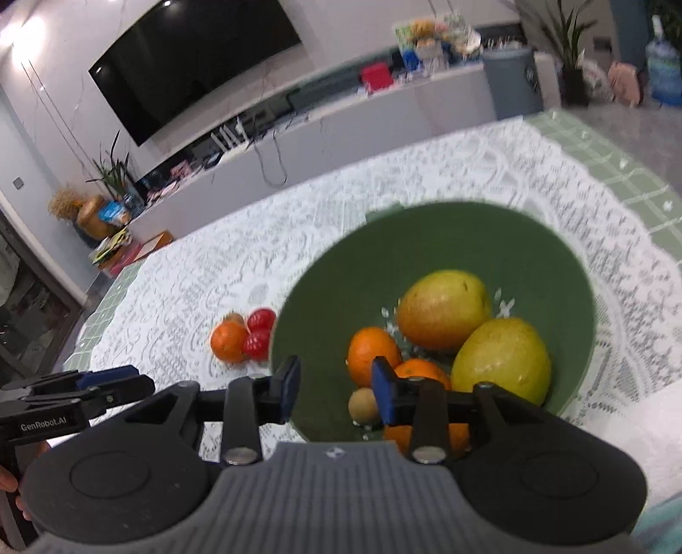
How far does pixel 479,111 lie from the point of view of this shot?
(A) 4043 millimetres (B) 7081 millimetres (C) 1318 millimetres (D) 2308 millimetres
C
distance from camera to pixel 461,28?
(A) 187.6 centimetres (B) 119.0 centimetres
B
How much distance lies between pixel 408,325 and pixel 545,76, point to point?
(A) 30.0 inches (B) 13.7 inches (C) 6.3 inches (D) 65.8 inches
D
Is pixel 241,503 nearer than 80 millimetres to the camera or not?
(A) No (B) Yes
B
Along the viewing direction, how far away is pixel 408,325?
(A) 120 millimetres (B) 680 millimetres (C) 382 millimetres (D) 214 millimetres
D
